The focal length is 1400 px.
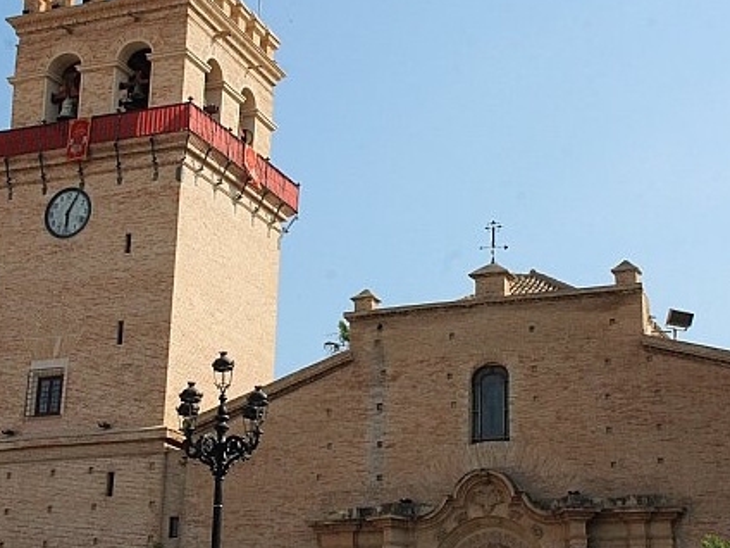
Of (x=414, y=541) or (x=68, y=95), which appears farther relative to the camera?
(x=68, y=95)

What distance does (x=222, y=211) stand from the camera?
36.0 m

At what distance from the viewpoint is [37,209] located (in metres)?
35.8

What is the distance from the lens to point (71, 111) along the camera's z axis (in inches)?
1444

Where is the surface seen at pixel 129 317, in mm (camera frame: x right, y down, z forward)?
(-5594, 1044, 33659)

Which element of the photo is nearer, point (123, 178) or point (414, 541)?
point (414, 541)

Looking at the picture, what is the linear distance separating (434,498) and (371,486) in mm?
1526

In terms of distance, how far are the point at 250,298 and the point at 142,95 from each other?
597 centimetres

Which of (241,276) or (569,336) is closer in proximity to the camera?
(569,336)

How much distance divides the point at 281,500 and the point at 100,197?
30.3ft

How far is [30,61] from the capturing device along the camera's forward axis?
37.5m

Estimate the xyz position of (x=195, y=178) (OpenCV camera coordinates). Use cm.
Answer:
(-418, -236, 3478)

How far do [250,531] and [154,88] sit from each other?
11.5 metres

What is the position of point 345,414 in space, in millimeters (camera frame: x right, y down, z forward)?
(-439, 3128, 31346)

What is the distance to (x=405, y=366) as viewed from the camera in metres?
31.2

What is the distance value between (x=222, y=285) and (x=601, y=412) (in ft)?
36.3

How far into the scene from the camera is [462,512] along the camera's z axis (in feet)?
95.7

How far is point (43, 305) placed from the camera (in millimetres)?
34838

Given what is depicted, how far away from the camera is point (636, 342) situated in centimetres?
2912

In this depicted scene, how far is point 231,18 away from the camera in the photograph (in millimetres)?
38271

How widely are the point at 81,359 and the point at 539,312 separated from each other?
1126 cm
